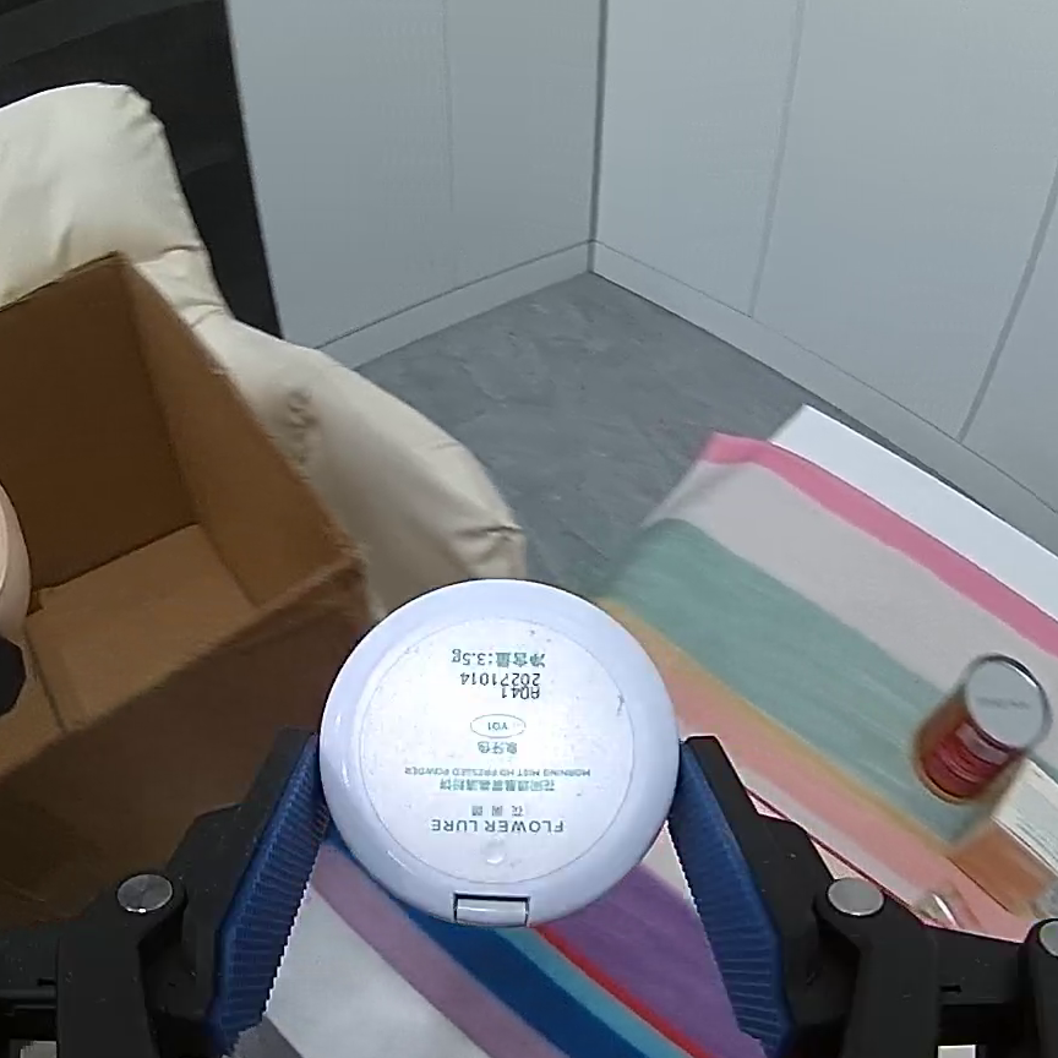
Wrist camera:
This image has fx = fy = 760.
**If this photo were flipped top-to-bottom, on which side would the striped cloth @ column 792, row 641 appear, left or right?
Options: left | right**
right

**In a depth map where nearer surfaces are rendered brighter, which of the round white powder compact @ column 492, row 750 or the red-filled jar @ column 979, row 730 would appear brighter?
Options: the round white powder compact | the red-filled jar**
the round white powder compact

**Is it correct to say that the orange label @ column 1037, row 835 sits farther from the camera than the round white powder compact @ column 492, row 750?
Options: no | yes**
yes

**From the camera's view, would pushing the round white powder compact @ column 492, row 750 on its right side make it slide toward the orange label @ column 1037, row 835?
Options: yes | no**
no

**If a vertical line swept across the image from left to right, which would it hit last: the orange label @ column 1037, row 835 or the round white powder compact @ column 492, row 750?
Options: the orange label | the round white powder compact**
the orange label

